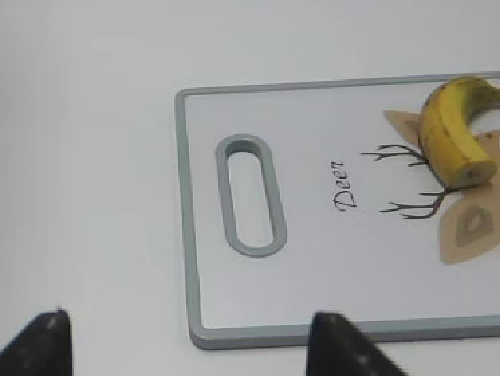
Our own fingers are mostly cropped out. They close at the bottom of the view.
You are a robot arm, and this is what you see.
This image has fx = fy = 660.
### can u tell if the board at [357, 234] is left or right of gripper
right

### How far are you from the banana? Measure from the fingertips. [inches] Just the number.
14.3

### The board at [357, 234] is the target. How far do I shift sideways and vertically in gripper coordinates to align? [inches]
4.5 to the right, 4.2 down

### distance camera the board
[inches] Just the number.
16.9

